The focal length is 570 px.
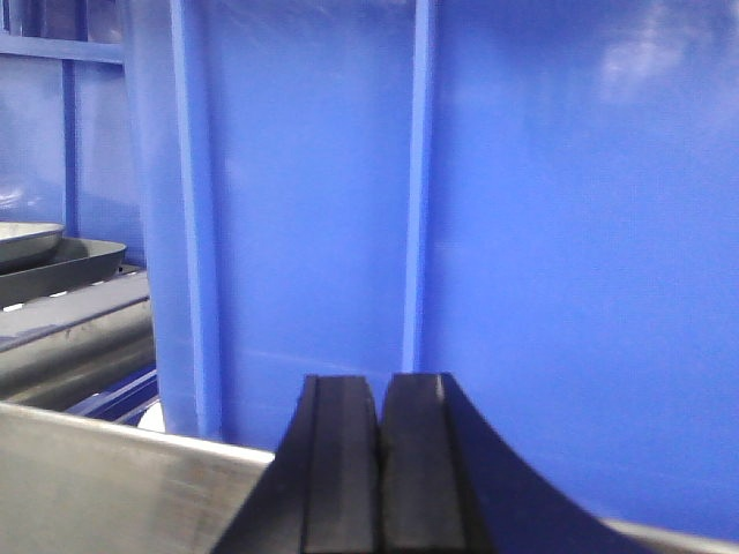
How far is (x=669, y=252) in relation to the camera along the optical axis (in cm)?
15.7

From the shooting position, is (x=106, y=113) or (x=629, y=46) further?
(x=106, y=113)

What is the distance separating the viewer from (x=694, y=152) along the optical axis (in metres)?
0.15

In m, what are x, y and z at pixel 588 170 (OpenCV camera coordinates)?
(0.060, -0.024, 0.157)

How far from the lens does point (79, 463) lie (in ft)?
0.64

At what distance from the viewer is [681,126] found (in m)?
0.15

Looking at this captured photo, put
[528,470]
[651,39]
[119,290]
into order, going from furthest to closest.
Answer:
[119,290] → [651,39] → [528,470]

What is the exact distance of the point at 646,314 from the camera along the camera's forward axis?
163 millimetres

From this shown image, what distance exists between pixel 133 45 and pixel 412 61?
0.301 ft

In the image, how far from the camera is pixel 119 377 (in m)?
0.32

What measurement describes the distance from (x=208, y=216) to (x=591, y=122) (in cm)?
12.1

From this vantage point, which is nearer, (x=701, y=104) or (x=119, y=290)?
(x=701, y=104)

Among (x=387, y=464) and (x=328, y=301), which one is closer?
(x=387, y=464)

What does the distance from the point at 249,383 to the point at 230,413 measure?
0.02 meters

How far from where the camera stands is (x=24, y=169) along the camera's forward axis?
19.49 inches

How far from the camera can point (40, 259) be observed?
45.8cm

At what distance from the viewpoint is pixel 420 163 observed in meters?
0.16

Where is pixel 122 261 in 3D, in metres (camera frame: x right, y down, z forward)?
(-0.206, 0.002, 0.479)

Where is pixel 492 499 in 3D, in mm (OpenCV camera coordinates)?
(15, 30, 71)

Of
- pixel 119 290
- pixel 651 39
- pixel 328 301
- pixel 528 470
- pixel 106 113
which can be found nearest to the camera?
pixel 528 470

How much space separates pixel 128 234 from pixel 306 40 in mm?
365

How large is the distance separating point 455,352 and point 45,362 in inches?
8.14

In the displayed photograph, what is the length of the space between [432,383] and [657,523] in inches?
4.86
